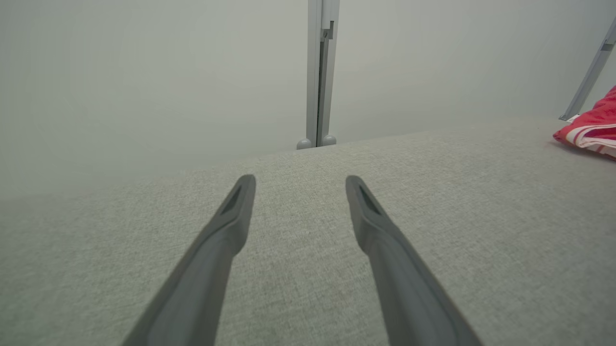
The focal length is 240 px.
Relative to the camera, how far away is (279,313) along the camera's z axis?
0.116 m

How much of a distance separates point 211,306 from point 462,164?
0.269 m

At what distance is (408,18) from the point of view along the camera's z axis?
0.518 metres

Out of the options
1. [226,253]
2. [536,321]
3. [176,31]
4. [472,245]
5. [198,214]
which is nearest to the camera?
[226,253]

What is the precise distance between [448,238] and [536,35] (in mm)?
899

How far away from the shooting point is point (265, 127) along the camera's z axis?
54.1 centimetres

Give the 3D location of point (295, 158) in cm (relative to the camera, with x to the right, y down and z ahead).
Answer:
(-1.3, -1.0, 27.1)

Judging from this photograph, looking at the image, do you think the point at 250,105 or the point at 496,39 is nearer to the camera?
the point at 250,105

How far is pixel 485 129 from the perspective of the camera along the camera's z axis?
363 mm

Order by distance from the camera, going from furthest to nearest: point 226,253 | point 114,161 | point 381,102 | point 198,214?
point 381,102 > point 114,161 > point 198,214 > point 226,253

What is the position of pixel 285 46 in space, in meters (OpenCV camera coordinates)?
(-0.044, -0.247, 0.471)

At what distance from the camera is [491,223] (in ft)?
0.549

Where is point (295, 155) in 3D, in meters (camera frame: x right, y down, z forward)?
(-0.014, -0.014, 0.279)

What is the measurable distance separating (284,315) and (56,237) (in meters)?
0.183

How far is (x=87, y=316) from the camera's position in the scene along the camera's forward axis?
0.113 m

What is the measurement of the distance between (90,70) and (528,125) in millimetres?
756

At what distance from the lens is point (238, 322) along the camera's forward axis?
4.43 inches

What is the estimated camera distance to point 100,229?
17.0 cm

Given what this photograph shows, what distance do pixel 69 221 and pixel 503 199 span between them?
0.358 meters

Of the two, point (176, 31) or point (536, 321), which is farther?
point (176, 31)

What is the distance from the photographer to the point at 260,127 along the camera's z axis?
1.762 feet

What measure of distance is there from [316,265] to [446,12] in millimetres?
671

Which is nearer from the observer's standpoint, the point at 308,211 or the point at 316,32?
the point at 308,211
